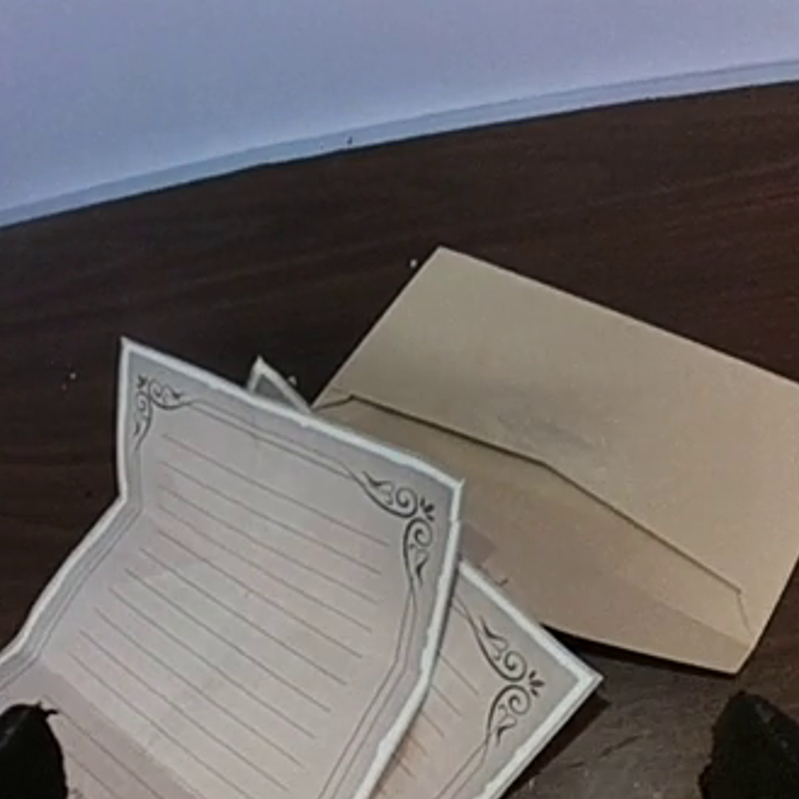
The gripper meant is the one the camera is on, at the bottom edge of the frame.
Query: How far past the fingertips, in the pointing direction, is the sheet at (x=229, y=652) in centimetres?
Result: 17.1 cm.
Query: How far past the fingertips, in the pointing direction, is the envelope at (x=644, y=472) in centimetres?
Result: 20.2 cm.
Query: Looking at the image, does the envelope at (x=644, y=472) sit to the right of the end effector? True or false?
Result: True.
